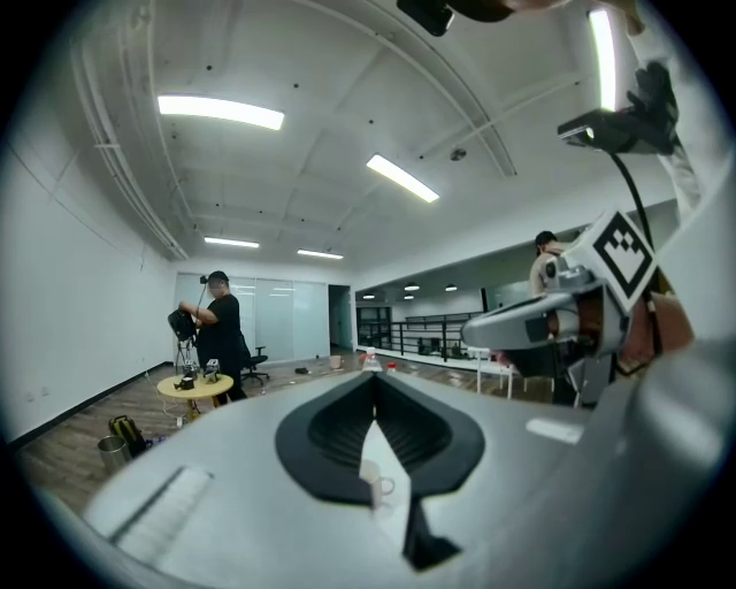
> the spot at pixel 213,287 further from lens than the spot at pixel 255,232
Nope
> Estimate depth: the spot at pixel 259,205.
About 3.38m
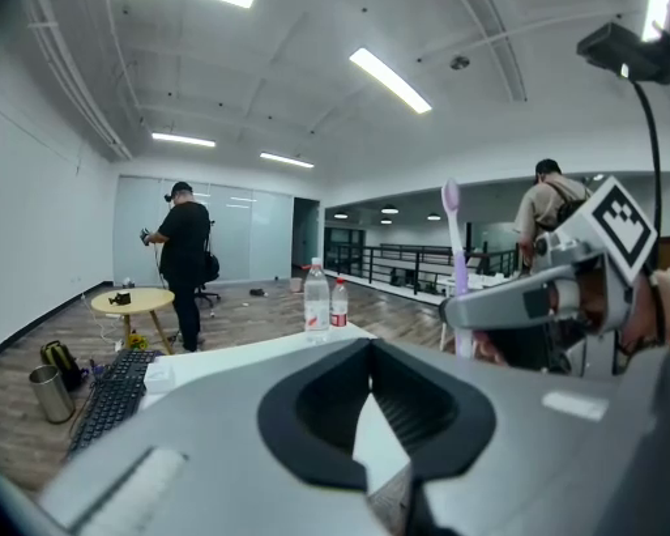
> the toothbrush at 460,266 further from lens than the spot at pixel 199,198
Nope
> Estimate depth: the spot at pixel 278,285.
About 4.65m
